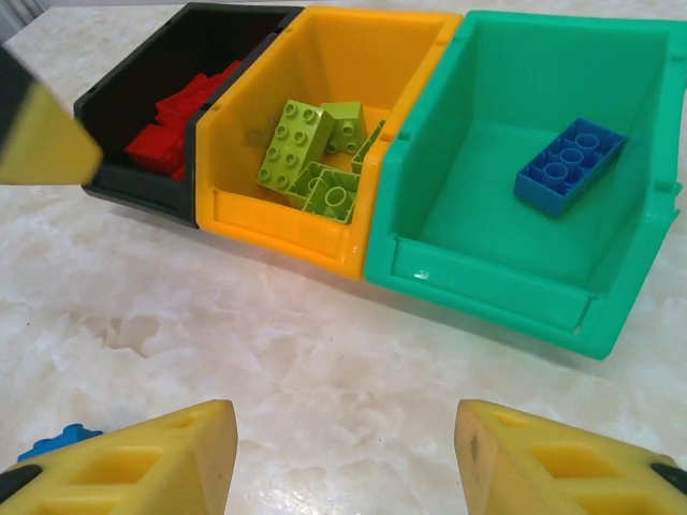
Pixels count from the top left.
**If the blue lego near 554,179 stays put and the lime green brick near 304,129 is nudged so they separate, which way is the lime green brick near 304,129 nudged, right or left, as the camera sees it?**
left

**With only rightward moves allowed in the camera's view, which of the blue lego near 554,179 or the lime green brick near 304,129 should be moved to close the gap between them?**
the lime green brick

